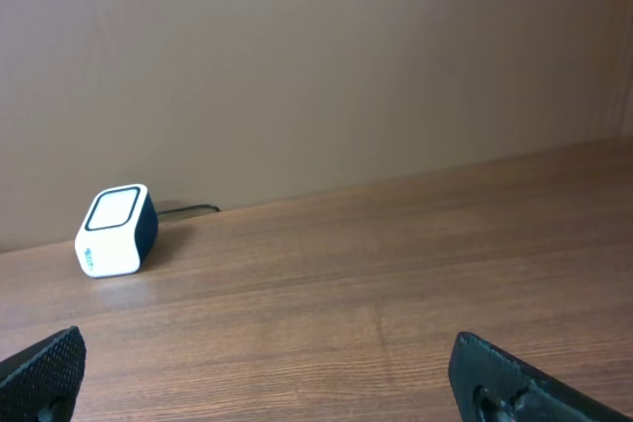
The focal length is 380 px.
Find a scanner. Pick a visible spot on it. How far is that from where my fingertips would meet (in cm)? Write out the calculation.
Where the fingertips would meet: at (266, 349), depth ≈ 9.5 cm
Scanner: at (115, 230), depth ≈ 51.2 cm
Forward = object depth - fingertip depth = 51.2 - 9.5 = 41.7 cm
Right of the fingertips ≈ -20.4 cm
Down from the fingertips ≈ -0.7 cm
Total distance = sqrt(forward^2 + right^2 + down^2) = sqrt(41.7^2 + (-20.4)^2 + (-0.7)^2) = 46.4 cm
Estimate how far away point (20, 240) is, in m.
0.691
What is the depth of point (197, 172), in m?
0.626
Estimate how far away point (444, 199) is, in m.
0.528
